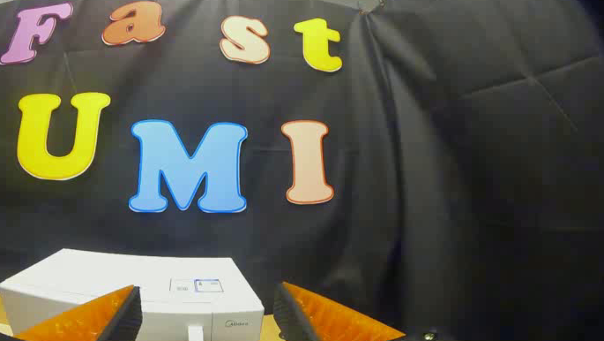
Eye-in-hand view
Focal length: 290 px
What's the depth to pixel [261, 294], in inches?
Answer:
about 31.1in
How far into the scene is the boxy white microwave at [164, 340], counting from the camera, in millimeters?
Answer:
about 280mm
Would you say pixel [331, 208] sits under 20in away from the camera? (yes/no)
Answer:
no
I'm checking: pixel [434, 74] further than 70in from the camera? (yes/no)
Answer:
no
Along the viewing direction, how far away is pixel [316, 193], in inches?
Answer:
about 34.8in
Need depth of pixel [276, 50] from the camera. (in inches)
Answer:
about 36.8in
